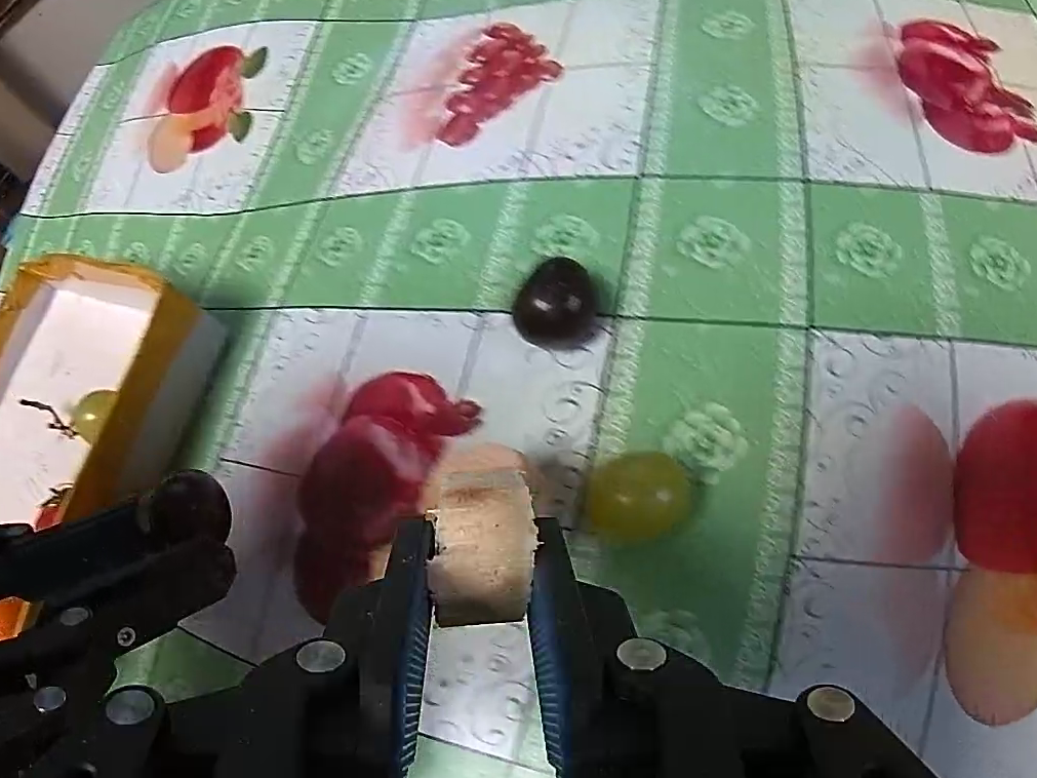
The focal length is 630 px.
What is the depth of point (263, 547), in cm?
20.7
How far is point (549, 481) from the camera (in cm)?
18.1
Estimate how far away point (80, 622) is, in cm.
10.9
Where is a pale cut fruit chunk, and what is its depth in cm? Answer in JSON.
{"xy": [485, 547], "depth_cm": 11.0}
